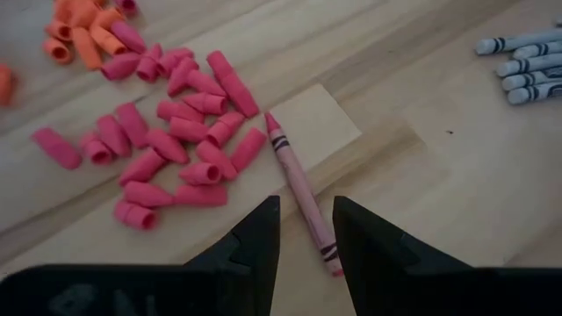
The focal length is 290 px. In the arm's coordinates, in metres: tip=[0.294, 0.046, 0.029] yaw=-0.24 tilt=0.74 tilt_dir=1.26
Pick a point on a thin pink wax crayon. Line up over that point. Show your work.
Thin pink wax crayon: at (325, 240)
Where the gripper would land: (299, 225)
Offset right in the picture ≈ 0.012 m
Offset up in the picture ≈ -0.007 m
Picture right, in the arm's axes = (cos(yaw), sin(yaw)) = (cos(-0.24), sin(-0.24)) = (0.971, -0.238)
Picture up, in the arm's axes = (-sin(yaw), cos(yaw)) = (0.238, 0.971)
Move = offset right · picture right + offset up · picture up = 0.012 · (0.971, -0.238) + (-0.007) · (0.238, 0.971) = (0.010, -0.010) m
New position = tip + move = (0.294, 0.046) + (0.010, -0.010) = (0.304, 0.036) m
Distance to move = √(0.010² + (-0.010)²) = 0.014 m
Lined up before the move (within 0.02 m)? 0.014 < 0.02, so yes
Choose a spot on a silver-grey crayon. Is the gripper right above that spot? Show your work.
Silver-grey crayon: at (502, 44)
Where the gripper would land: (299, 225)
Offset right in the picture ≈ 0.129 m
Offset up in the picture ≈ 0.110 m
Picture right, in the arm's axes = (cos(yaw), sin(yaw)) = (cos(-0.24), sin(-0.24)) = (0.971, -0.238)
Picture up, in the arm's axes = (-sin(yaw), cos(yaw)) = (0.238, 0.971)
Move = offset right · picture right + offset up · picture up = 0.129 · (0.971, -0.238) + 0.110 · (0.238, 0.971) = (0.151, 0.076) m
New position = tip + move = (0.294, 0.046) + (0.151, 0.076) = (0.445, 0.122) m
Distance to move = √(0.151² + 0.076²) = 0.169 m
Lined up (within 0.02 m)? 0.169 ≥ 0.02, so no
